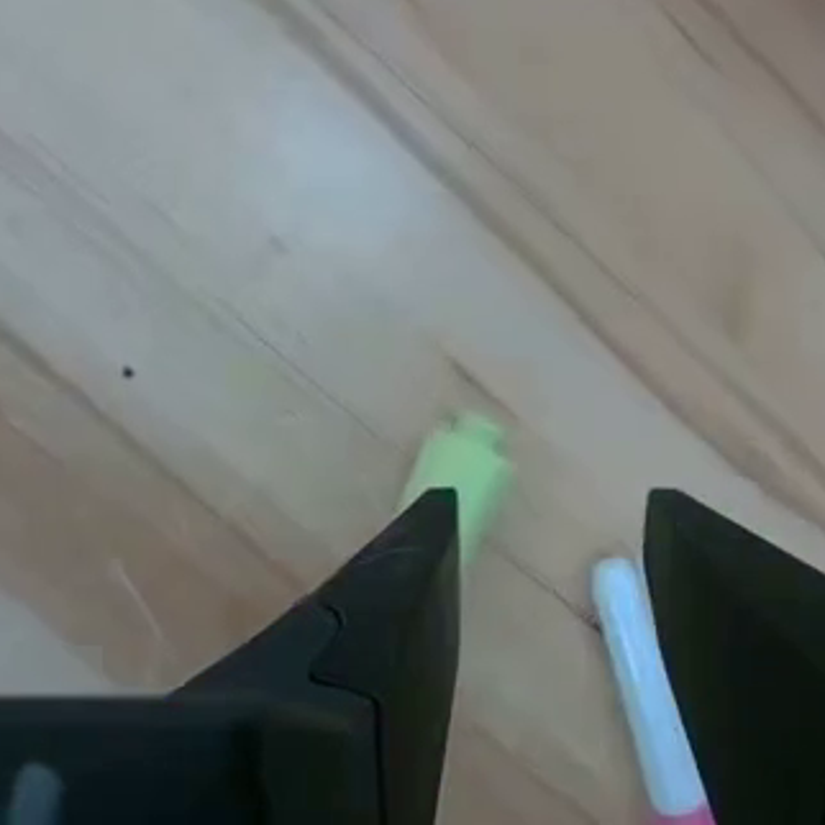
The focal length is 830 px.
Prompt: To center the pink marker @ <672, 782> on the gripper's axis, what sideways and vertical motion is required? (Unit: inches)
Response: 1.2 inches right, 3.2 inches down

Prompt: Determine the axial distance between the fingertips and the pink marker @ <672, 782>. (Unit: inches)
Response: approximately 1.3 inches

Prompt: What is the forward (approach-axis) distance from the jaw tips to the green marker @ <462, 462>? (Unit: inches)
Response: approximately 2.2 inches

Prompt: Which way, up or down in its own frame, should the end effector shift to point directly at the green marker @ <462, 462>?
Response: down

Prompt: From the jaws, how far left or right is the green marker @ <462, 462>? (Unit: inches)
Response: 0.5 inches left

